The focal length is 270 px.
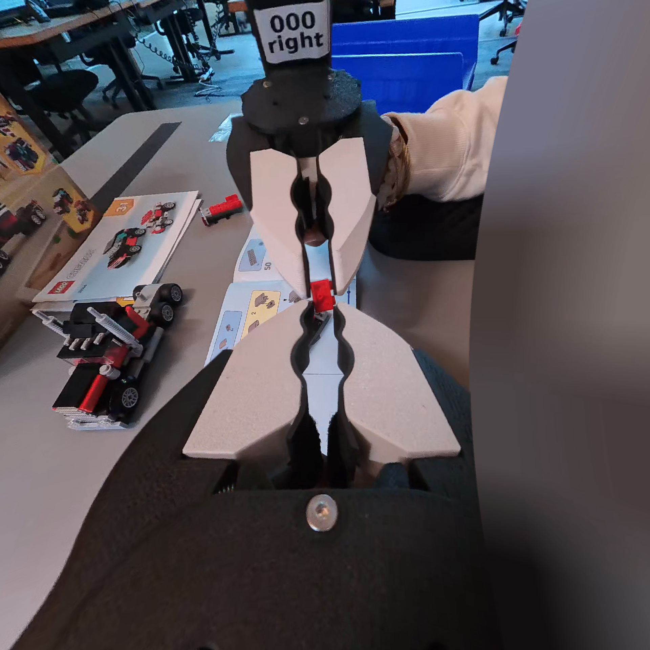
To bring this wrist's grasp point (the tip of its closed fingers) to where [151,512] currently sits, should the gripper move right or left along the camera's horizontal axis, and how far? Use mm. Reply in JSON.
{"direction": "left", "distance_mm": 33}

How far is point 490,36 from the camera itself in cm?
309.0

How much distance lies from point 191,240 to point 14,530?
28.5 centimetres

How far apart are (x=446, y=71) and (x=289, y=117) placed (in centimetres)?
30.7

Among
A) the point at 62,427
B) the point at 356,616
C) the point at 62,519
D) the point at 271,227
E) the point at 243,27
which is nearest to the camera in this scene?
the point at 356,616

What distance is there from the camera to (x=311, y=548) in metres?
0.045

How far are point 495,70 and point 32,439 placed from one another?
152.09 inches

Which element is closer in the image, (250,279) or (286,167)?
(286,167)

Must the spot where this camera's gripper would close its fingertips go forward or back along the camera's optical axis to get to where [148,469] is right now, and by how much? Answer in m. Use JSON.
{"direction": "back", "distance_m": 0.084}

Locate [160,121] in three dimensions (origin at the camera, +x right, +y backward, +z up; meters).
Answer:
(-0.357, -0.594, 0.442)

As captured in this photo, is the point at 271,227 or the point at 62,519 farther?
the point at 62,519

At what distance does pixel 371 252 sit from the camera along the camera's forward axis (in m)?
0.289

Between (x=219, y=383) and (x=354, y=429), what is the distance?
0.042m

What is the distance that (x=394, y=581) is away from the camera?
41 millimetres

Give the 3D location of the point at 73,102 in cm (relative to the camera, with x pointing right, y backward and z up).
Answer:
(-186.7, -202.9, 165.8)

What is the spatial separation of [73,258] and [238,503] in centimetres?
41.5

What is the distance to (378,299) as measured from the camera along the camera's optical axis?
251 millimetres

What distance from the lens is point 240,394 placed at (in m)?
0.078

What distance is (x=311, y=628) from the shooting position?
0.038 meters

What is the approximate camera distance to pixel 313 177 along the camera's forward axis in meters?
0.181

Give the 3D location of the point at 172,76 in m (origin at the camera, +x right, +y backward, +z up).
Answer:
(-1.884, -3.369, 3.072)

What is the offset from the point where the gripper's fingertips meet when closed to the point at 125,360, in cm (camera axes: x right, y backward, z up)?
(-15.7, -7.2, -3.8)

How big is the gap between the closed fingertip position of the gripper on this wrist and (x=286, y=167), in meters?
0.081

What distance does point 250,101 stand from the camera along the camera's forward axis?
166mm

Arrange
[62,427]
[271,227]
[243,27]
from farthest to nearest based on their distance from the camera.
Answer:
1. [243,27]
2. [62,427]
3. [271,227]

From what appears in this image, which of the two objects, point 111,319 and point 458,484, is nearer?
point 458,484

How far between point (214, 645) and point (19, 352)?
0.350 metres
